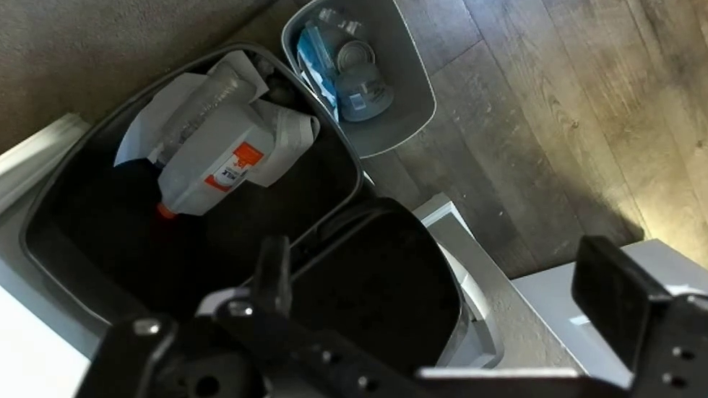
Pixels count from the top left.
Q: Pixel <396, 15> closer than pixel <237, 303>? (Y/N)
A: N
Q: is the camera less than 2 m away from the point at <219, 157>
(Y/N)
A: Y
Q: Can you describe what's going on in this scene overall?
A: The camera looks down on a large dark bin holding a whitish bottle with an orange label and some pale crumpled material, next to a smaller grey bin with clear plastic items inside. The bins sit where a brownish carpet-like surface meets a wood-look floor, with some white and grey objects nearby. Black gripper parts show along the bottom edge.
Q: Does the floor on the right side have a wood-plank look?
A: Yes, the floor there has a wood-plank look.
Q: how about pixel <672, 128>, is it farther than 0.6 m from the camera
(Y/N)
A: Y
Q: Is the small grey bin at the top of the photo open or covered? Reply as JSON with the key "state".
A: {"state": "open"}
